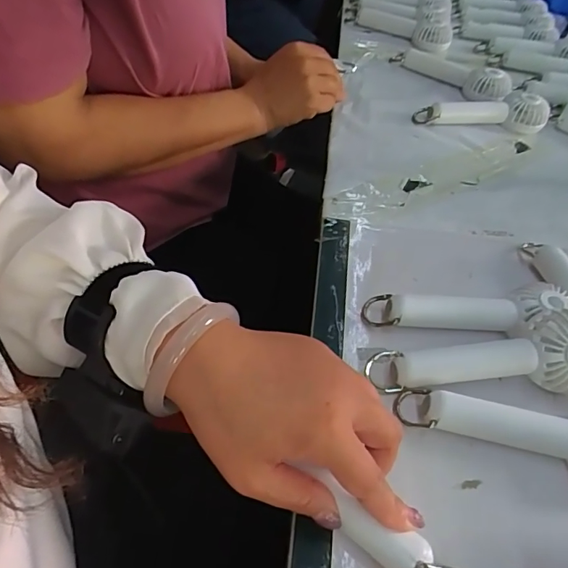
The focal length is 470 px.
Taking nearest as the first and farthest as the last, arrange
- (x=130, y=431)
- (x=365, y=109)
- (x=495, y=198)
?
(x=130, y=431), (x=495, y=198), (x=365, y=109)

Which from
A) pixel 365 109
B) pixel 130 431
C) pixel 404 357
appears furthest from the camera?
pixel 365 109

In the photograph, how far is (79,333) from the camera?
0.881ft

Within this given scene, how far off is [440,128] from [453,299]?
286 mm

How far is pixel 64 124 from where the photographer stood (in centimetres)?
38.4

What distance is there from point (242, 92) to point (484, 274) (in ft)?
1.061

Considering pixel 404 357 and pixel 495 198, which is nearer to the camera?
pixel 404 357

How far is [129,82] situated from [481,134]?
39.7 cm

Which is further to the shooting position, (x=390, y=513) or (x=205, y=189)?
(x=205, y=189)

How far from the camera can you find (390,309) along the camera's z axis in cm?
35.9

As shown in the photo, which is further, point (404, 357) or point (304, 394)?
point (404, 357)

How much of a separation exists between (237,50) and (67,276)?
0.506m

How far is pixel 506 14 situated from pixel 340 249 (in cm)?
62.4

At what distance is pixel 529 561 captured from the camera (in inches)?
10.58

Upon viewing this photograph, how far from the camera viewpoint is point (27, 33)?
12.69 inches

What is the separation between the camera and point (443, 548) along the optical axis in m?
0.268

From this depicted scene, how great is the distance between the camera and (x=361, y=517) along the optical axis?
25.4cm

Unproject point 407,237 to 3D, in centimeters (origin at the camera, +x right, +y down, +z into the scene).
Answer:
(11.3, -4.2, 43.3)

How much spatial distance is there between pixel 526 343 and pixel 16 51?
40.5cm

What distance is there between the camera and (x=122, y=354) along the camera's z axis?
0.798ft

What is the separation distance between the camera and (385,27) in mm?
738

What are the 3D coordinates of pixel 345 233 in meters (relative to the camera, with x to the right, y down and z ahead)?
(0.056, -0.046, 0.429)

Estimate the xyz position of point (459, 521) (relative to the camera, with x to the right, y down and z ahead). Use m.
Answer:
(0.103, 0.140, 0.278)
